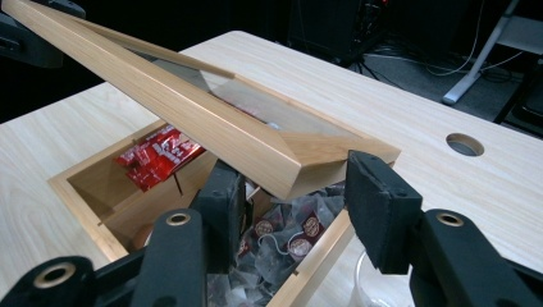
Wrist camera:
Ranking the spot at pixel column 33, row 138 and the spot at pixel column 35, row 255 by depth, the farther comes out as the spot at pixel column 33, row 138.
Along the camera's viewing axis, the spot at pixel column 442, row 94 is 1673 mm out.
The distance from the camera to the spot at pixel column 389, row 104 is 471 mm.
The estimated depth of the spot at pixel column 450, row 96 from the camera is 1586 mm.
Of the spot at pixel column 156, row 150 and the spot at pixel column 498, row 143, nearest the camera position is the spot at pixel column 156, row 150.
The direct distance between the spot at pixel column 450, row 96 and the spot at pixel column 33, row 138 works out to 1838 mm.
